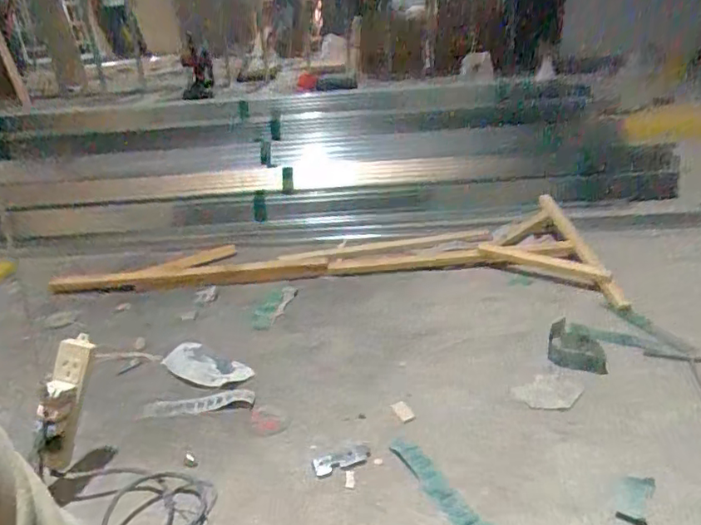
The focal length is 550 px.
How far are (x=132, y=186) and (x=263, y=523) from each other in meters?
1.41

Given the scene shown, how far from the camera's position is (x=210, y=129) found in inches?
86.93

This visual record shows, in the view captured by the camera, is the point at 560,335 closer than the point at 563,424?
No

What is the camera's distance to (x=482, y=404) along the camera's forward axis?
3.328 ft

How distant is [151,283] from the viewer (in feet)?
4.97

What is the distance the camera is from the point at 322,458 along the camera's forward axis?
91.6 centimetres

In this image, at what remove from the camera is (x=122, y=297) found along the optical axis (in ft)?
4.76

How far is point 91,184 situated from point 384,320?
4.012 ft

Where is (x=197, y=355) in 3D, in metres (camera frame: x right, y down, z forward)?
(-0.329, 0.201, 1.192)

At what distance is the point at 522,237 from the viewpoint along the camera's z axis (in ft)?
5.34

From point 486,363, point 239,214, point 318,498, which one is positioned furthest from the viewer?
point 239,214

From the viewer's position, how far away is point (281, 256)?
1643 mm

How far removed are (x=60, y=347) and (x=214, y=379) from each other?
350 millimetres

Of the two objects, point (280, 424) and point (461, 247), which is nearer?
point (280, 424)

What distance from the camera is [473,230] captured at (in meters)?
1.72

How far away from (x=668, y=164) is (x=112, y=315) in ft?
6.08

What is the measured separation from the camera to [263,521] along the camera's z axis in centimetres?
82.6

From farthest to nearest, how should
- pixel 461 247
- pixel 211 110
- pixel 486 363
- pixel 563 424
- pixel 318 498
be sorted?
1. pixel 211 110
2. pixel 461 247
3. pixel 486 363
4. pixel 563 424
5. pixel 318 498

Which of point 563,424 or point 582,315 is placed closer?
point 563,424

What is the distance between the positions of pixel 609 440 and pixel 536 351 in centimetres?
26.2

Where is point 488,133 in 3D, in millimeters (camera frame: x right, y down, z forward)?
(546, -511, 2189)

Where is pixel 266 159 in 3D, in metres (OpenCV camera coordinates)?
(-0.373, -0.460, 2.459)

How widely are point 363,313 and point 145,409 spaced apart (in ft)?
1.81
